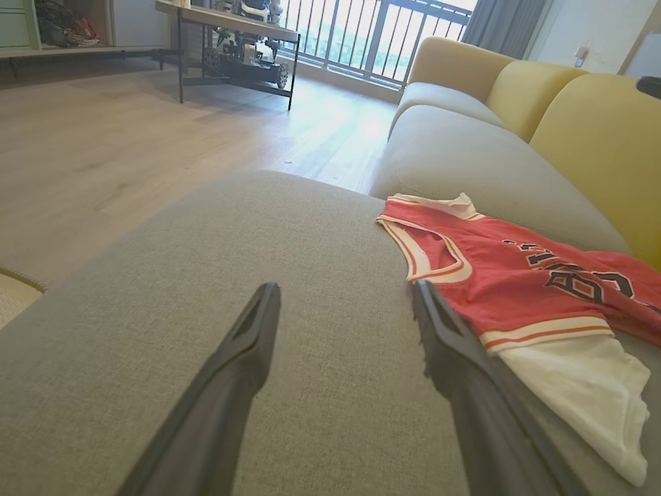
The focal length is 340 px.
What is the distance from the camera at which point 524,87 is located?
1618 mm

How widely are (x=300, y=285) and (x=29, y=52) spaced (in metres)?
1.967

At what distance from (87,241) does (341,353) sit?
2.847 ft

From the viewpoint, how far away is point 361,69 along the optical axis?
321.4 cm

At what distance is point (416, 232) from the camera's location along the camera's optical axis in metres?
0.395

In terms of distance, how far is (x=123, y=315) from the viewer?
239 millimetres

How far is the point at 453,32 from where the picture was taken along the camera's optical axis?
287.3cm

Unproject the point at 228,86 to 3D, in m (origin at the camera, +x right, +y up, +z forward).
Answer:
(-0.691, 1.089, 2.250)

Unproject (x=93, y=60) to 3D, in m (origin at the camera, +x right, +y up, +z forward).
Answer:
(-1.511, 1.190, 2.092)

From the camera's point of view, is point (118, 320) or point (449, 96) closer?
point (118, 320)

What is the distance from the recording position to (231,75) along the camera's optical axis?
7.755 feet

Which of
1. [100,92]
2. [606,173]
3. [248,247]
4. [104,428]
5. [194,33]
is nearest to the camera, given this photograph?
[104,428]

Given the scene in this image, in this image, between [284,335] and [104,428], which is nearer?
[104,428]

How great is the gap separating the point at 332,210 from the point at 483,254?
18.1 centimetres

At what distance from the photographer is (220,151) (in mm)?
1399

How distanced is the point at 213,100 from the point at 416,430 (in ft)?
6.893

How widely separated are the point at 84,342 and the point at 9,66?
234.9cm

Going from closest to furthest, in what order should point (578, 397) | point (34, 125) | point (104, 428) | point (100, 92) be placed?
point (104, 428) → point (578, 397) → point (34, 125) → point (100, 92)

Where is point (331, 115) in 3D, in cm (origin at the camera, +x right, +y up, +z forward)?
(0.4, 88.7, 222.9)

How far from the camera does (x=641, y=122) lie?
0.780 m

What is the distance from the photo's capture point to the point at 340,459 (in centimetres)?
18.9

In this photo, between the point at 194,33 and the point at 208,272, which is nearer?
the point at 208,272

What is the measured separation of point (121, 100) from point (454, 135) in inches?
61.67
